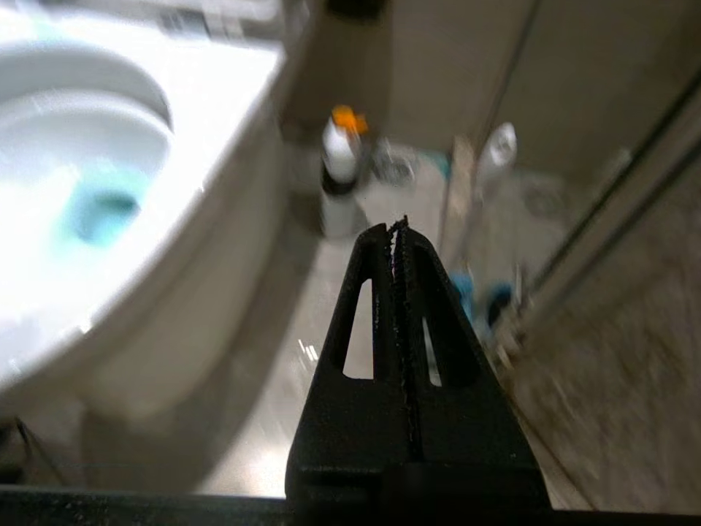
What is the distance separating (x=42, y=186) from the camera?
573 millimetres

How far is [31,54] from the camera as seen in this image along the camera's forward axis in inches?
19.79

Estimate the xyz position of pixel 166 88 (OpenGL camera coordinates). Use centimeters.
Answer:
(-18.8, 17.8, -47.7)

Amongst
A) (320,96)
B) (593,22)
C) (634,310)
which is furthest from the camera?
(320,96)

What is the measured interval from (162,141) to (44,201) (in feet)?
0.570

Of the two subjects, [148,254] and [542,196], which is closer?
[148,254]

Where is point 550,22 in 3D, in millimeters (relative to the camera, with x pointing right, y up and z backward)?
(306, 367, -718)

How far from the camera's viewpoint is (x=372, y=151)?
1010 millimetres

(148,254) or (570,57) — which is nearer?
(148,254)

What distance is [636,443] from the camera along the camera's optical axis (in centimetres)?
70.0

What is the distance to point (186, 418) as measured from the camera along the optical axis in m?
0.702

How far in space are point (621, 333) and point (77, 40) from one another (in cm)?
89.5

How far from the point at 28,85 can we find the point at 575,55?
773 millimetres

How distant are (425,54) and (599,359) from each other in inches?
23.59

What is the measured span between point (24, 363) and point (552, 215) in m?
0.893

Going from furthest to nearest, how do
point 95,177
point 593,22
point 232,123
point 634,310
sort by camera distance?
1. point 634,310
2. point 593,22
3. point 95,177
4. point 232,123

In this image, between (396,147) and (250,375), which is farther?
(396,147)

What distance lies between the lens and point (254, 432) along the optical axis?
2.279 ft

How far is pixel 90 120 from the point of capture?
56.4cm

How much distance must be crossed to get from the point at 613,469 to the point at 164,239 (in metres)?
0.686

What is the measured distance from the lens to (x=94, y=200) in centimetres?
61.4

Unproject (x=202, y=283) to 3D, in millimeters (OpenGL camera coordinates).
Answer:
(-175, -24, -555)

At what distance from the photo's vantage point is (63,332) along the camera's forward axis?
0.335 m
